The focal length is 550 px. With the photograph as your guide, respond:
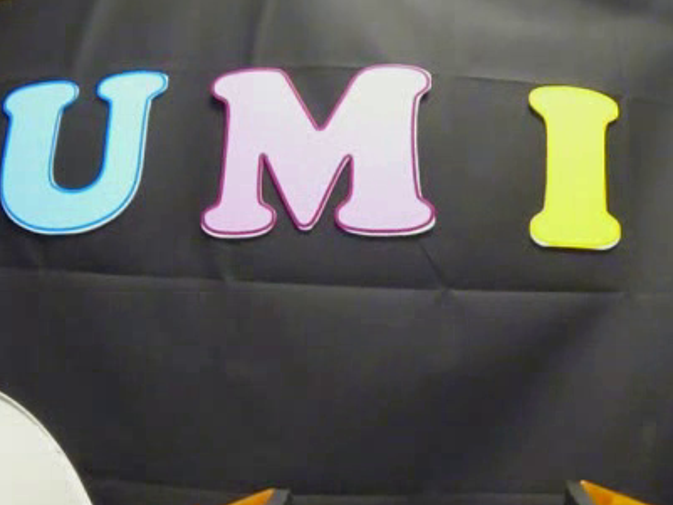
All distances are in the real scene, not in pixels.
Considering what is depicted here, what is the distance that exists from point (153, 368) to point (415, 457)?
40.9 cm

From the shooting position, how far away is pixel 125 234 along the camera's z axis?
0.807 meters

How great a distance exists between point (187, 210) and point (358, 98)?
0.321 meters

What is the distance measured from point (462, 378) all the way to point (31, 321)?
68.9cm

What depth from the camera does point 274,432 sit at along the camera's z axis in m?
0.746

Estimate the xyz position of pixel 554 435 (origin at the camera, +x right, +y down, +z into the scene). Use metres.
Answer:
(0.307, 0.304, 0.707)

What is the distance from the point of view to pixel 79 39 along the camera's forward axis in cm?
87.3

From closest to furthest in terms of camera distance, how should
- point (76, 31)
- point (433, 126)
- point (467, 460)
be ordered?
1. point (467, 460)
2. point (433, 126)
3. point (76, 31)

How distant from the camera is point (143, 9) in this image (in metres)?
0.874

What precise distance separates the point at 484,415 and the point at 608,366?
203 mm

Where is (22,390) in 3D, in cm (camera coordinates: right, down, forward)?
(-53.6, 25.0, 78.8)

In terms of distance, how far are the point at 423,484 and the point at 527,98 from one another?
68.9 cm

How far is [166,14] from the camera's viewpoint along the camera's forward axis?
0.868 metres

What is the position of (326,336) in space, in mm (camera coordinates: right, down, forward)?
(-16, 133, 760)

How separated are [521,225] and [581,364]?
0.251 m

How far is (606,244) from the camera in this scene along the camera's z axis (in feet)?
2.459

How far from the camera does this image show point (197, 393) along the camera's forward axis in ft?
2.508

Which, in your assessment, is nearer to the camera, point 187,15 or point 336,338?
point 336,338

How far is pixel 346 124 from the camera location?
804 millimetres

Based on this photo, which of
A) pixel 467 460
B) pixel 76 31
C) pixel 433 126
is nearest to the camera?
pixel 467 460

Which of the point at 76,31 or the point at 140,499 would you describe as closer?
the point at 140,499

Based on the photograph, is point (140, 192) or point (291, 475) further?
point (140, 192)

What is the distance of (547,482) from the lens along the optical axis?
2.282ft
